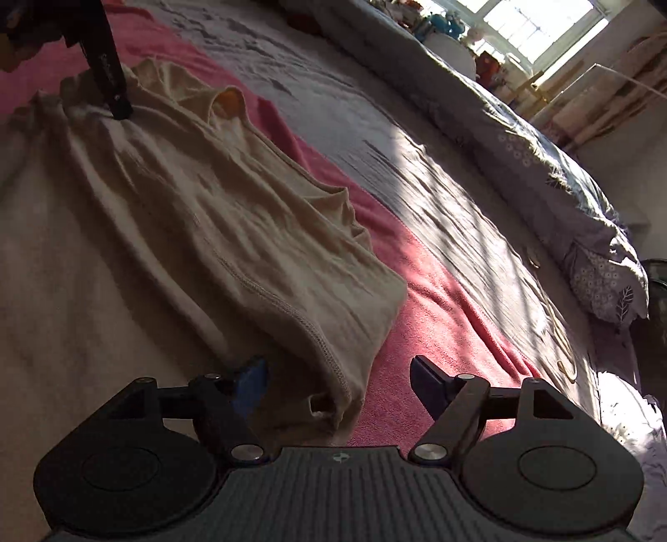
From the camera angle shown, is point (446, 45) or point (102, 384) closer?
point (102, 384)

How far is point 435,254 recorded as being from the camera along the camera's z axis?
0.393 meters

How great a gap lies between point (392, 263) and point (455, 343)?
109 mm

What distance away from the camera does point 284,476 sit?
50 millimetres

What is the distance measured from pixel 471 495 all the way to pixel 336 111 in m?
0.522

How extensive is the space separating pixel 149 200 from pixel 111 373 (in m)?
0.114

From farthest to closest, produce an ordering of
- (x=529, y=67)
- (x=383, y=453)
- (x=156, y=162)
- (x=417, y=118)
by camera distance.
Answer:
(x=529, y=67)
(x=417, y=118)
(x=156, y=162)
(x=383, y=453)

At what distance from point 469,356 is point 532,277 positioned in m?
0.407

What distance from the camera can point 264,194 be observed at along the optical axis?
0.229m

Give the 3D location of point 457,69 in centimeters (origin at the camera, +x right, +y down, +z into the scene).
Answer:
(57.9, -107.5, 118.9)

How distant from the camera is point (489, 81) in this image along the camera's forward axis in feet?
5.630

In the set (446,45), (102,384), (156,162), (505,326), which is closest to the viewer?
(102,384)

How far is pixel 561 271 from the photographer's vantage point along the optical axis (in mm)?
802

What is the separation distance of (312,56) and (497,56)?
216.6cm

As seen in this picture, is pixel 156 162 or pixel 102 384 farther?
pixel 156 162

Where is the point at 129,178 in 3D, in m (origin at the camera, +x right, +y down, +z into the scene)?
(-0.143, -0.074, 0.167)

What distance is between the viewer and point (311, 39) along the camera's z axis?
0.646 m

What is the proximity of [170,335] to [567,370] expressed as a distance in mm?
669

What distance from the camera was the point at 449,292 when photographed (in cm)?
36.0

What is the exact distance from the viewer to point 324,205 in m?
0.282

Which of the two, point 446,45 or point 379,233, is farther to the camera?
point 446,45

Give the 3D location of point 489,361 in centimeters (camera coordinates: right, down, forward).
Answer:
(17.8, 9.0, 33.7)

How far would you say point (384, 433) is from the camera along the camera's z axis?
0.669 feet
